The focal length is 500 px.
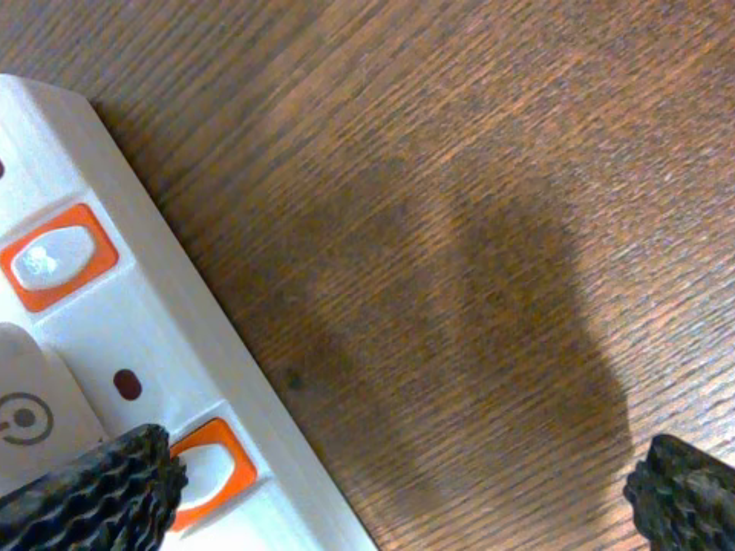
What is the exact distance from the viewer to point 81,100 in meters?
0.129

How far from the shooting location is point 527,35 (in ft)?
0.328

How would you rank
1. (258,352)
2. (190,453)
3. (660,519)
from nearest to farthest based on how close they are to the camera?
(660,519) → (190,453) → (258,352)

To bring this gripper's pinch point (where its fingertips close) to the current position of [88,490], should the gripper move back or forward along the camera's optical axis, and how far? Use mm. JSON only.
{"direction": "back", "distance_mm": 20}

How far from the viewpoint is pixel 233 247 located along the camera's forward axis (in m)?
0.125

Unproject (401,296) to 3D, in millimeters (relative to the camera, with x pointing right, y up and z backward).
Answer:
(8, -5, -114)

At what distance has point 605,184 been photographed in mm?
98

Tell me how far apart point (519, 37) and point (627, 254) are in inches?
1.98

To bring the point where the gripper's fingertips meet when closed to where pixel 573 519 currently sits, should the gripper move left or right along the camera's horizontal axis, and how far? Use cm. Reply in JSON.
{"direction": "right", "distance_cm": 3.7}

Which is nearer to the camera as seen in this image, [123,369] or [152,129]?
[123,369]

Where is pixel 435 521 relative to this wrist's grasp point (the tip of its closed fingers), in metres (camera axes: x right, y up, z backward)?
(0.008, -0.023, -0.021)

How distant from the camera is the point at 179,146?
127 millimetres

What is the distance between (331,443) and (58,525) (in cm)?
6.2

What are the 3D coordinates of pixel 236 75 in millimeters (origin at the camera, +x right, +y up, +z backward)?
(-31, 48, -121)

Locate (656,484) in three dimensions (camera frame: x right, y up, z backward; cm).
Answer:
(5.3, -3.8, -8.6)

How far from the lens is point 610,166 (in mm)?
97

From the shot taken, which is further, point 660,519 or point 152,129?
point 152,129

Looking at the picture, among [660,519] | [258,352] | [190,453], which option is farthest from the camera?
[258,352]

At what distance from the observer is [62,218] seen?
0.366 feet

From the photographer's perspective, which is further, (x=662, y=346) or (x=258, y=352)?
(x=258, y=352)

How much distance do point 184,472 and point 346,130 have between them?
80mm

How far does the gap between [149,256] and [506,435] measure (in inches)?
3.49

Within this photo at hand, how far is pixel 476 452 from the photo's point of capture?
4.37 inches

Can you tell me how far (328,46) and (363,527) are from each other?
11.4 centimetres

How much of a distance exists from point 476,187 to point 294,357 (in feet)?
0.194

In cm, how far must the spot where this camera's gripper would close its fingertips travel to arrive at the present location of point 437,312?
3.2

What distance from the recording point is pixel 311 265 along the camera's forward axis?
11.9cm
